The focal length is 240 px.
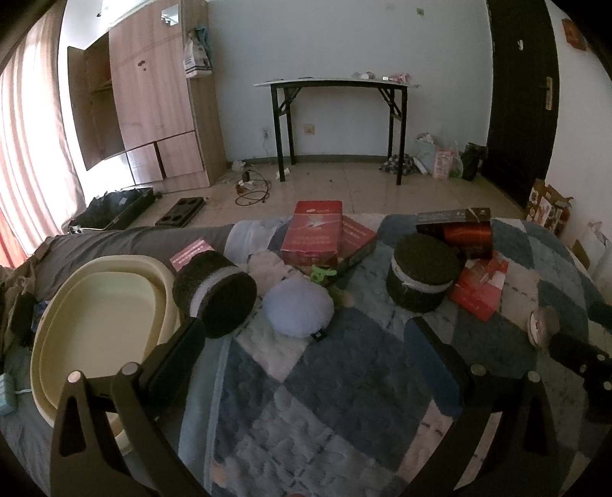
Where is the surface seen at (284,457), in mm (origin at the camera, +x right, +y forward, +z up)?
(-15, 137, -162)

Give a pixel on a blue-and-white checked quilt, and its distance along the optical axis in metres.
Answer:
(344, 382), 0.183 metres

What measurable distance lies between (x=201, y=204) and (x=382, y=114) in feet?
5.164

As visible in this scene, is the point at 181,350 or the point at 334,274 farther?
the point at 334,274

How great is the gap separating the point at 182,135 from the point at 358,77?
1.329 metres

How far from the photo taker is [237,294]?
0.207 metres

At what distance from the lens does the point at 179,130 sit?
4.601ft

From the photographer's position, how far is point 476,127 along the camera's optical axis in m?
1.552

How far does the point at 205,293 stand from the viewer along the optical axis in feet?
0.604

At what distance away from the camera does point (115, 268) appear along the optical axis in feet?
0.866

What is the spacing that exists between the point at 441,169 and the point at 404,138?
559mm

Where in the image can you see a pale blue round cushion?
[299,306]

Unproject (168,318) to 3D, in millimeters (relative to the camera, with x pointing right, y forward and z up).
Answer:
(-131, 202, -64)

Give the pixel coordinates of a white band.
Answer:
(203, 289)

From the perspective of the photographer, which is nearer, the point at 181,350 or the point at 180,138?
the point at 181,350

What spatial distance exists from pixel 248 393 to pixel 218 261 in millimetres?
122

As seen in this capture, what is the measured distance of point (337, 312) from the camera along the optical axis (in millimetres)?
233

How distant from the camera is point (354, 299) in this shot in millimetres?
242

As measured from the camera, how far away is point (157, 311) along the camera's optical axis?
22.0cm

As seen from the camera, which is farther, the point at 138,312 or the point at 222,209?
the point at 222,209

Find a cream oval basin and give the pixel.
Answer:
(100,317)
